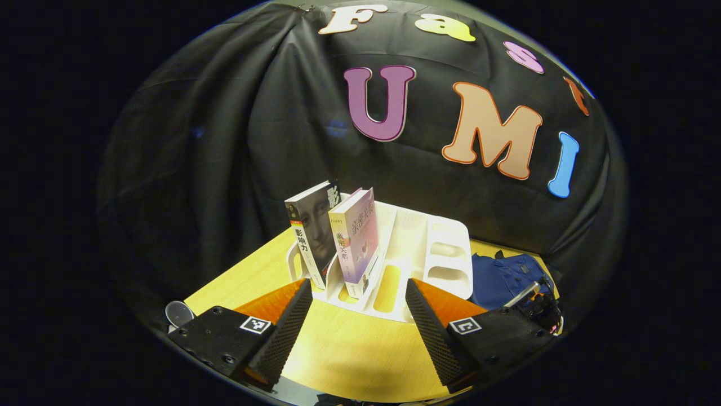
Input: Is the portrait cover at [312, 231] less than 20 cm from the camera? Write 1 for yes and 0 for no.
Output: 0
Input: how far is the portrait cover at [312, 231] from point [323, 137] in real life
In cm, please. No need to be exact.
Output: around 44 cm
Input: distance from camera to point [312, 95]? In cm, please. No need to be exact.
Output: around 51 cm
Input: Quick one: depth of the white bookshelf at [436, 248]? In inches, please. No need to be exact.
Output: around 14 in
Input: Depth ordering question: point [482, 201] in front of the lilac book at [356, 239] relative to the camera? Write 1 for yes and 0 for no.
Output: 0
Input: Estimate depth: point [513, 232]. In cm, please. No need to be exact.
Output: around 53 cm
